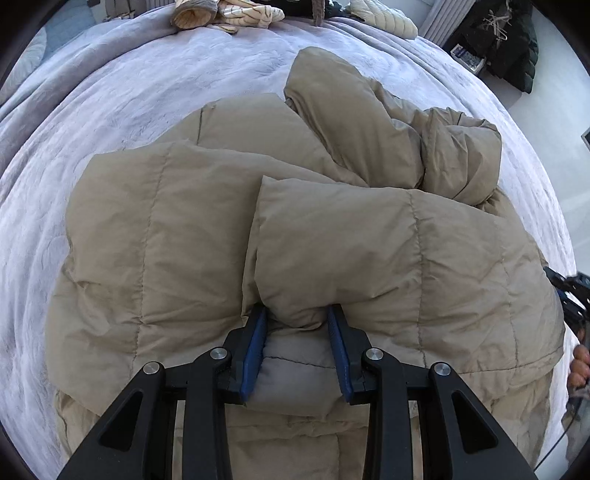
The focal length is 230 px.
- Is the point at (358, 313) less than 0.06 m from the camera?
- no
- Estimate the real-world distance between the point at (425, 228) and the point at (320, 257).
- about 0.054 m
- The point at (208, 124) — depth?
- about 0.112 m
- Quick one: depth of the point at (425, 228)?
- about 0.098 m
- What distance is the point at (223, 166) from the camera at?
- about 0.104 m
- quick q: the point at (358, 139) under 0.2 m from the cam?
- yes
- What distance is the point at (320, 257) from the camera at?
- about 0.096 m
